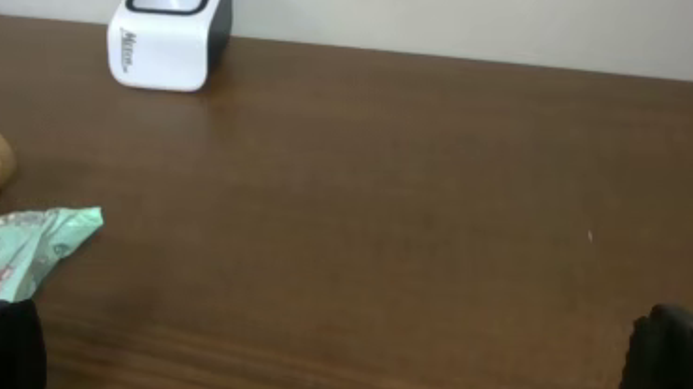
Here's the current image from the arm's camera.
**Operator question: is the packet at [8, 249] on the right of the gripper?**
no

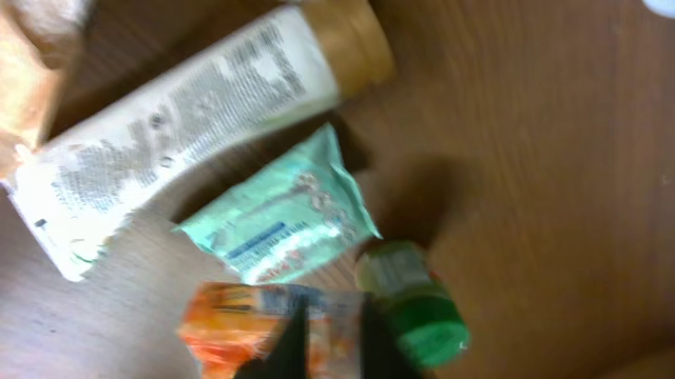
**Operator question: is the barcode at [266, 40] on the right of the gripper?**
no

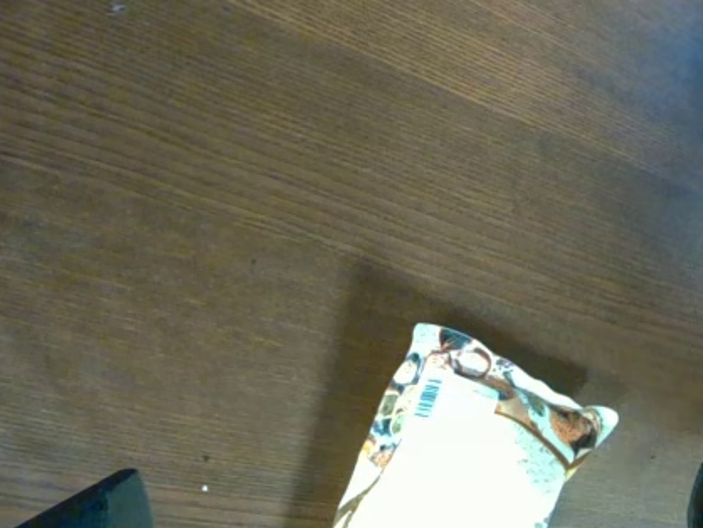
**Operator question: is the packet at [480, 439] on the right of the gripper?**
yes

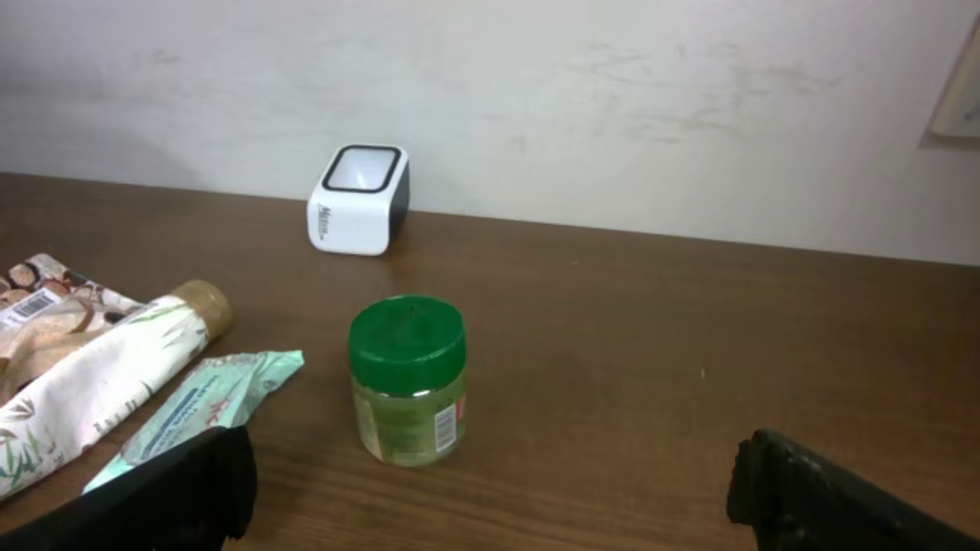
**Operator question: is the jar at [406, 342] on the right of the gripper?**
no

